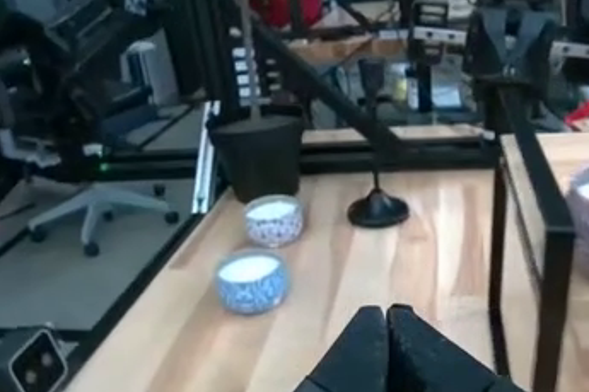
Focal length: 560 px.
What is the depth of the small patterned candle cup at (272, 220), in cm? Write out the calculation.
Physical span ≈ 5.8 cm
Edge pixels: (246, 220), (303, 220)
Apparent span = 303 - 246 = 57 px
Distance from the camera = focal length * physical span / apparent span = 560 * 5.8 / 57 = 57.0 cm
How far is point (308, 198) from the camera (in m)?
0.679
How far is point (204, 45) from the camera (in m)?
0.667
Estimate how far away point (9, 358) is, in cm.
36.9
